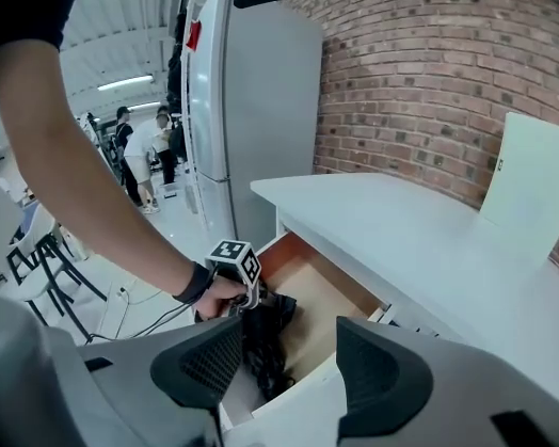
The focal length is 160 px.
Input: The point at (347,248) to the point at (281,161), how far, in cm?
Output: 68.7 cm
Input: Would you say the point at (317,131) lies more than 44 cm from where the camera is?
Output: Yes
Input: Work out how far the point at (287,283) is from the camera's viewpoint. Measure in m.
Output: Roughly 0.413 m.
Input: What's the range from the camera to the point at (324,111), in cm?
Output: The point at (324,111) sits about 78.8 cm away.
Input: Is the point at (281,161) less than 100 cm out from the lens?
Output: Yes
